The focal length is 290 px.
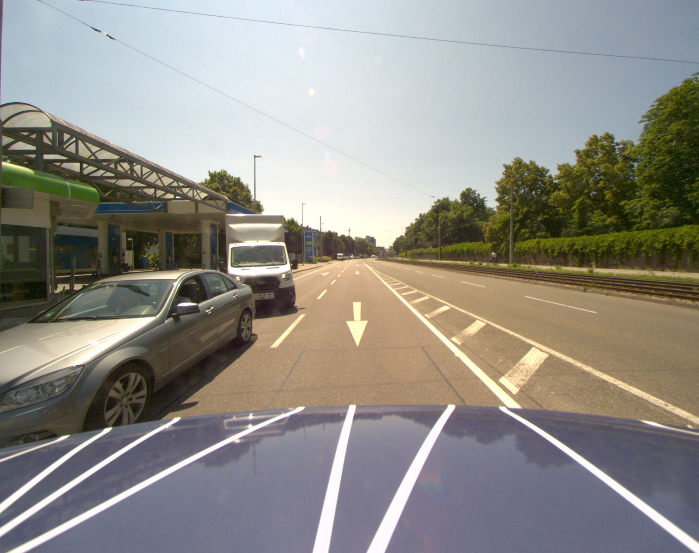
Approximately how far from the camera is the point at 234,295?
5.42 metres

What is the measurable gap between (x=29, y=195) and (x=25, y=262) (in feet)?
27.7

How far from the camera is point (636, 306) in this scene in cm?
892

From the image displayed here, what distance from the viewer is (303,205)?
4742 centimetres

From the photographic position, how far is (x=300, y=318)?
8229 mm

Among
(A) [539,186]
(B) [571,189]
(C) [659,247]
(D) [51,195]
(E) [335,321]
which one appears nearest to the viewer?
(E) [335,321]

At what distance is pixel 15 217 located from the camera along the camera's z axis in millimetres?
8444

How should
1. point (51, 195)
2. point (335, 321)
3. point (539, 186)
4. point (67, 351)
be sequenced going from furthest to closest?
point (539, 186) > point (51, 195) > point (335, 321) > point (67, 351)

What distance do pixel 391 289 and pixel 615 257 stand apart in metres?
22.0

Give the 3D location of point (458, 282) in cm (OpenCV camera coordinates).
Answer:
(624, 33, 1680)

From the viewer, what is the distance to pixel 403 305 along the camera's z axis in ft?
31.4

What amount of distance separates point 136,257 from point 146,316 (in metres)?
49.2

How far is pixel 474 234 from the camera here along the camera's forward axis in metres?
73.1

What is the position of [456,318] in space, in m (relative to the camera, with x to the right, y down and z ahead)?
(2.71, 1.05, 7.49)

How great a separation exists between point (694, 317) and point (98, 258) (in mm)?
35053

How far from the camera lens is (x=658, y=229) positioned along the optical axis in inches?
839

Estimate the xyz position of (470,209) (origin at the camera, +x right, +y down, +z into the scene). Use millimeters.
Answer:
(26889, -14881, 64059)

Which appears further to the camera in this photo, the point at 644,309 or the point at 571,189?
the point at 571,189

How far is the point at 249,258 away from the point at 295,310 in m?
3.01

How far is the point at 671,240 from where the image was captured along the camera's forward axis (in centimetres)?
1914

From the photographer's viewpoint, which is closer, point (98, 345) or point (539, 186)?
point (98, 345)

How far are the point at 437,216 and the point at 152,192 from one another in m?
70.3

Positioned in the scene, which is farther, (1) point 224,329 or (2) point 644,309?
(2) point 644,309
